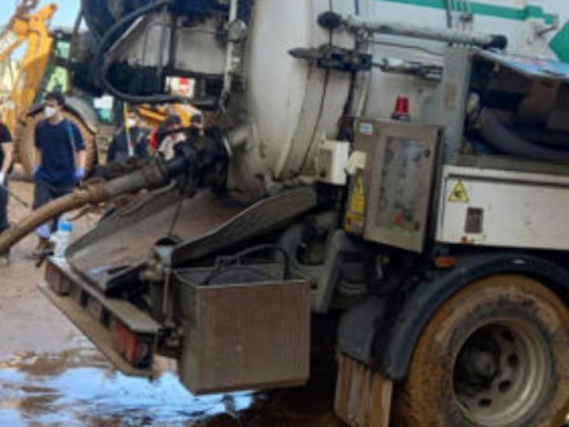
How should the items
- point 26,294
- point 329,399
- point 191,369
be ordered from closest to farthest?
point 191,369, point 329,399, point 26,294

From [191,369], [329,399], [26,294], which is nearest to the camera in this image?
[191,369]

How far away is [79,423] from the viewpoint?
18.4ft

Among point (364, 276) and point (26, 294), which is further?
point (26, 294)

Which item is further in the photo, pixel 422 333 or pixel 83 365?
pixel 83 365

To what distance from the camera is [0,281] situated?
9.97 m

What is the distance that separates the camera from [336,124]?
5393 millimetres

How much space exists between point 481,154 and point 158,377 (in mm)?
2773

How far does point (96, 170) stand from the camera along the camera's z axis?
6.35 metres

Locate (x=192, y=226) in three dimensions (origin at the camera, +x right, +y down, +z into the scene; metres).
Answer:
(-0.50, 0.07, 5.87)

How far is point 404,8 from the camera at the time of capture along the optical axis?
5.44m

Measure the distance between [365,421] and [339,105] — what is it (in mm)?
1595

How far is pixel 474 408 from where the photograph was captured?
534 cm

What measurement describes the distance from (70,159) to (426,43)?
557 cm

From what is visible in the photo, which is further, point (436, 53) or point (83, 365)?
point (83, 365)

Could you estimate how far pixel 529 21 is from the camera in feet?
18.6

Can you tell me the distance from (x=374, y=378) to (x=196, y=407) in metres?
1.46

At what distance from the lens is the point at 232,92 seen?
18.7ft

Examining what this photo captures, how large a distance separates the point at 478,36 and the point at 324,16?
83 cm

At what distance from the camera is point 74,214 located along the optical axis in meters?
8.03

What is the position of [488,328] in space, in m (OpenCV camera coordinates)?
(1.06, 0.59, 5.35)

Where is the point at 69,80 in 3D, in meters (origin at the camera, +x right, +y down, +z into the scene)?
(-1.22, -0.76, 6.05)

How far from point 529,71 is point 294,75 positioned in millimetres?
1215
